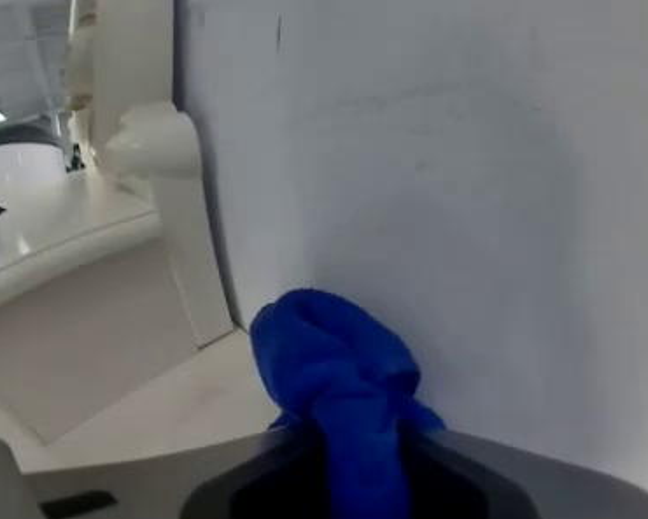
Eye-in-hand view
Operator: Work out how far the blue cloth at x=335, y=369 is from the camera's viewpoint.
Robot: From the viewpoint of this photo, the blue cloth at x=335, y=369 is 92 millimeters away.
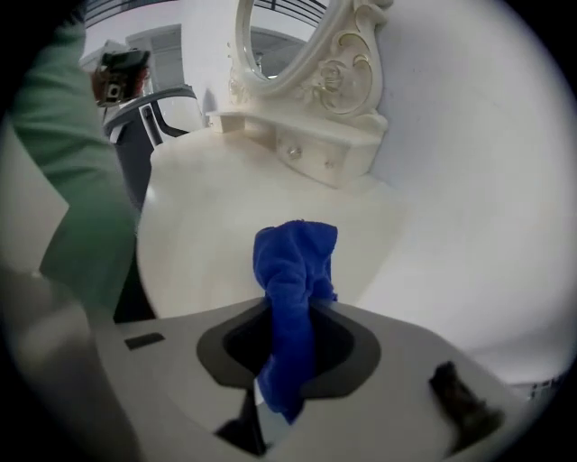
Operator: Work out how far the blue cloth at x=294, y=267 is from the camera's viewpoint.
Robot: From the viewpoint of this photo, the blue cloth at x=294, y=267 is 98 millimeters away.
